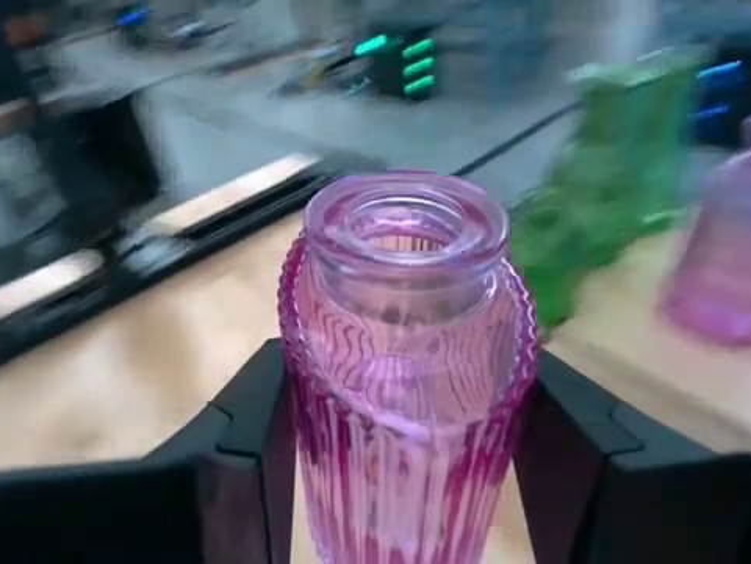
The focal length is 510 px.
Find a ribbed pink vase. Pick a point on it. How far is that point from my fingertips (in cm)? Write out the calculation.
Where the fingertips would meet: pixel (409, 366), depth ≈ 10.9 cm
Ribbed pink vase: pixel (406, 368), depth ≈ 8.3 cm
Ahead = object depth - fingertip depth = 8.3 - 10.9 = -2.6 cm
Right of the fingertips ≈ -0.3 cm
Down from the fingertips ≈ -0.4 cm
Distance = √(ahead² + right² + down²) = √((-2.6)² + (-0.3)² + (-0.4)²) = 2.6 cm
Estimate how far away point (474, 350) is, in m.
0.09
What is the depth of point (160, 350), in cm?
58.9
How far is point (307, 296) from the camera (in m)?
0.09
